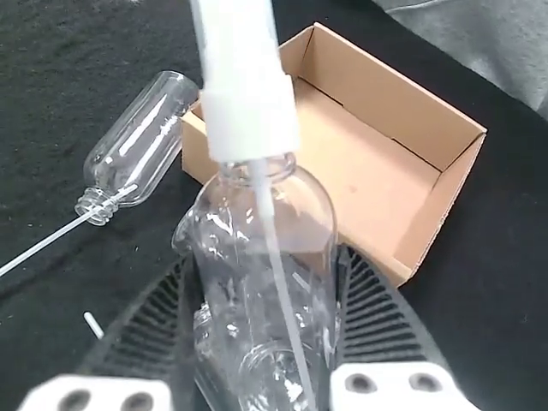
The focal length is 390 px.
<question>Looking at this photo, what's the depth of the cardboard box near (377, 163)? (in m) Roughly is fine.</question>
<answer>0.31</answer>
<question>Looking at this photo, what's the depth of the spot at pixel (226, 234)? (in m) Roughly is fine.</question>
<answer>0.12</answer>
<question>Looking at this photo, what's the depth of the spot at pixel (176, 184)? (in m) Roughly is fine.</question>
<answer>0.26</answer>
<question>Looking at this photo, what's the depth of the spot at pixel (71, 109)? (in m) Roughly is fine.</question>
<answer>0.28</answer>
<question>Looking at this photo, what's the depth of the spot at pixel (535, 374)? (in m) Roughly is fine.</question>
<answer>0.24</answer>
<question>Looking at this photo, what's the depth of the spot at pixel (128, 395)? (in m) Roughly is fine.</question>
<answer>0.08</answer>
